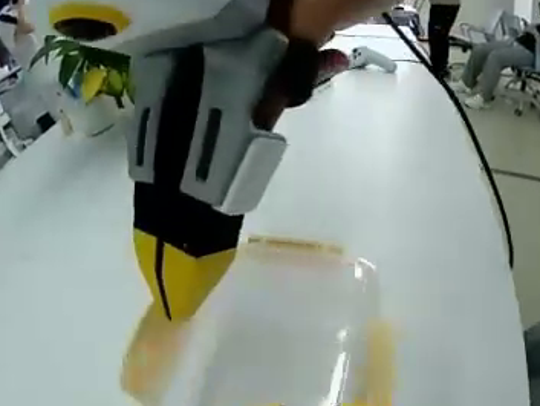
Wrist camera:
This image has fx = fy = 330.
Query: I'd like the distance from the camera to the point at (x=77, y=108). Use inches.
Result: 25.7 inches
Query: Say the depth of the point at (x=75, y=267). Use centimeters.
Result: 33.5 centimeters
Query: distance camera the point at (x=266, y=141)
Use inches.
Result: 4.3 inches
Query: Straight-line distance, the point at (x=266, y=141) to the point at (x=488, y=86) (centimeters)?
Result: 295.5 centimeters
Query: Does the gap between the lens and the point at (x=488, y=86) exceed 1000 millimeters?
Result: yes
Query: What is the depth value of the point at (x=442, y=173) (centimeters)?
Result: 35.7 centimeters
